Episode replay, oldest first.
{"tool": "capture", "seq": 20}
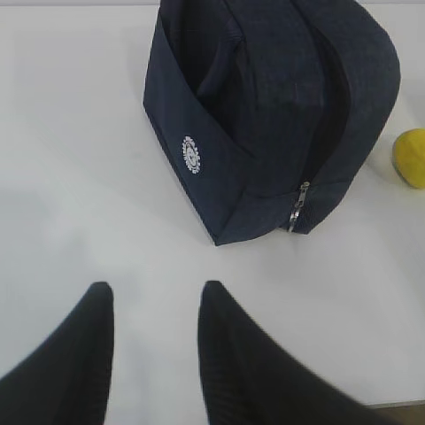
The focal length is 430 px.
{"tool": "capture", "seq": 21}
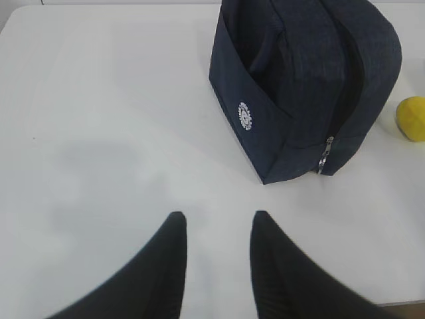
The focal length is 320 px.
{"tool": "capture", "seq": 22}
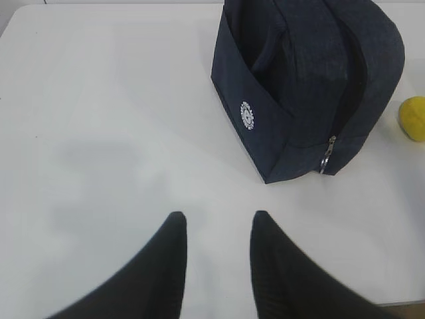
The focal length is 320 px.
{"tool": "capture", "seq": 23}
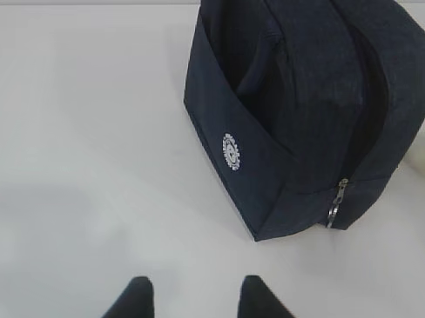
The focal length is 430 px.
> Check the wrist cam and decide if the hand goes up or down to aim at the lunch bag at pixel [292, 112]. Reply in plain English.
Head up to aim at the lunch bag at pixel [292, 112].
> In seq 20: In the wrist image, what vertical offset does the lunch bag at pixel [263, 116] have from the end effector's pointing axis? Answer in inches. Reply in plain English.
Jog 1.1 inches up.
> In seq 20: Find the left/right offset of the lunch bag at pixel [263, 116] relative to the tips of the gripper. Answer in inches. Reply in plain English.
Roughly 2.6 inches right.
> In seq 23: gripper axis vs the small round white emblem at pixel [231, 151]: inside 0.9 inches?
no
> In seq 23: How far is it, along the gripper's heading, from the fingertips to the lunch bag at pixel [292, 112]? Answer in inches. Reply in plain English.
Around 6.6 inches forward.
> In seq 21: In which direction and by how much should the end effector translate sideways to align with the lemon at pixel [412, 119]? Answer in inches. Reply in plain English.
Best guess: 9.5 inches right.
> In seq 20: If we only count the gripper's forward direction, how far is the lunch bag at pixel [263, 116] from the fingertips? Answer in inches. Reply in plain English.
It's 6.4 inches.
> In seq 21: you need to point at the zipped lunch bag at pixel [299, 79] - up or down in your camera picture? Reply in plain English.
Should be up.
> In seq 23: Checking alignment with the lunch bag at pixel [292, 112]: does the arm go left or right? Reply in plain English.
That's right.
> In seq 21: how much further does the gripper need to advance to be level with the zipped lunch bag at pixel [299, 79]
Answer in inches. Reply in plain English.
6.3 inches or so.
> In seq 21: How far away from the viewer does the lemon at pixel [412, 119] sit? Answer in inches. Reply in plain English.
The camera is 16.1 inches from the lemon at pixel [412, 119].
